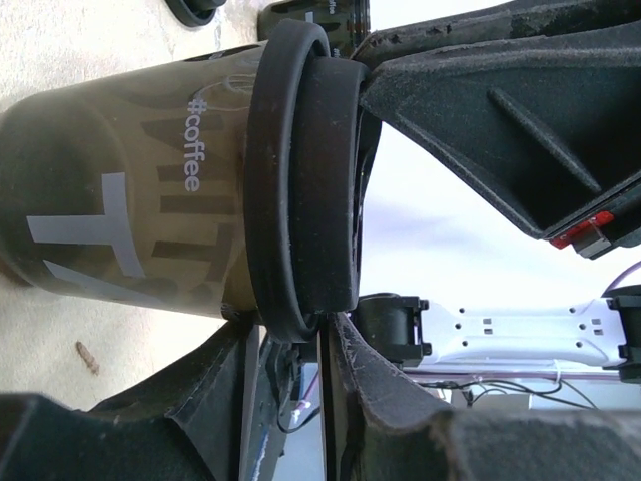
Measure the straight-line distance from the black cup near (109, 210) to the lid near (300, 180). Report lengths in centimeters. 4.9
Measure the straight-line distance from the surface at (173, 238) to the surface at (577, 437). Report lengths in centimeters. 9.0
Measure the straight-line distance from the surface at (39, 245) to the surface at (491, 180). Report lengths in centimeters. 13.4
